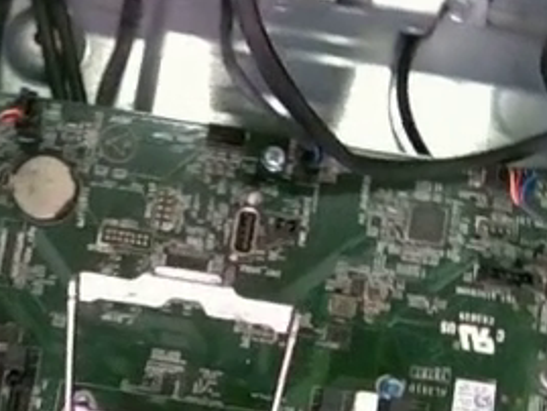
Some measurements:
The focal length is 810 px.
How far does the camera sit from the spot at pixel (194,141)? roughly 26.4 cm
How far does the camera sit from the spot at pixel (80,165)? roughly 25.9 cm
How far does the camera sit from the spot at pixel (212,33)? roughly 28.6 cm
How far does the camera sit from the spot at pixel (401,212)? roughly 26.6 cm
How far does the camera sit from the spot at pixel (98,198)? roughly 25.8 cm
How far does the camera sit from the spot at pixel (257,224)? roughly 24.7 cm
